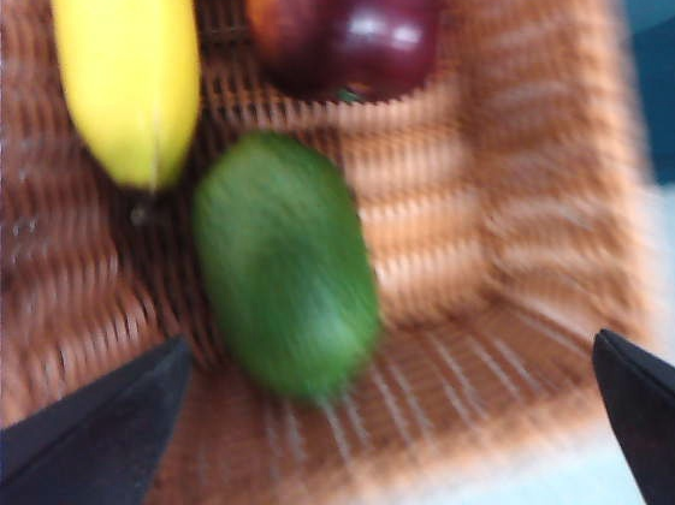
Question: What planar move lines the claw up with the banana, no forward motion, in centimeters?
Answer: Slide 7.7 centimetres to the left and 6.1 centimetres up.

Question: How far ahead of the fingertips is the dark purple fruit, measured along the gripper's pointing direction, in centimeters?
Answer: 5.7 centimetres forward.

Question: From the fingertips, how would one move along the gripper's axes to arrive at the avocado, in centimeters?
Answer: About 3.2 centimetres to the left, 0.3 centimetres up and 3.6 centimetres forward.

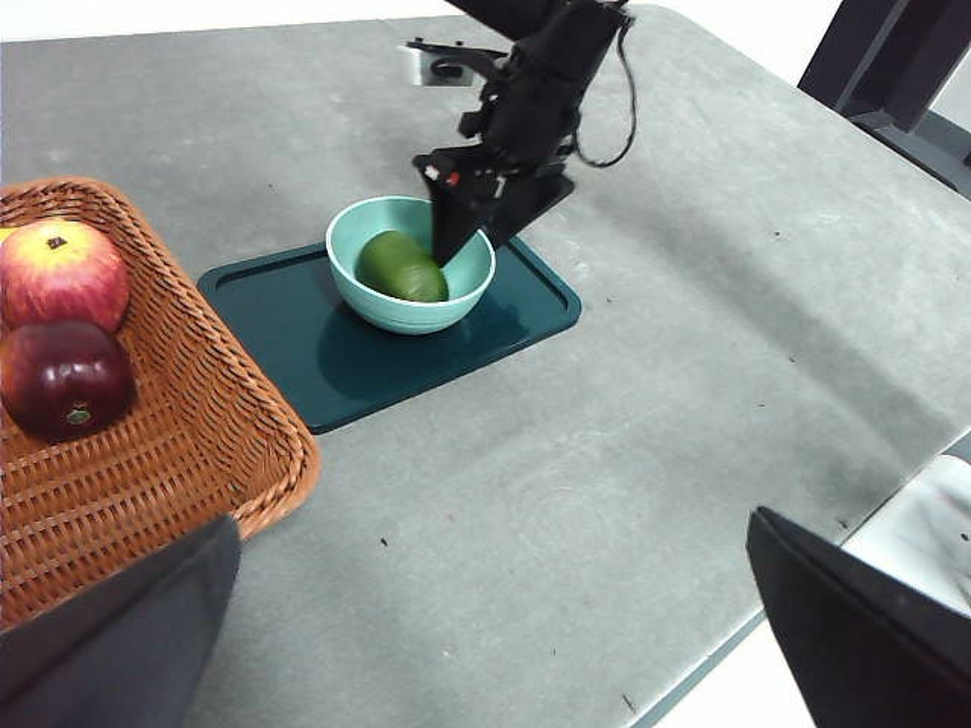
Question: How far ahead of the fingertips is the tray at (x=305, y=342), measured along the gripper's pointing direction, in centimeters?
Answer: 35.4 centimetres forward.

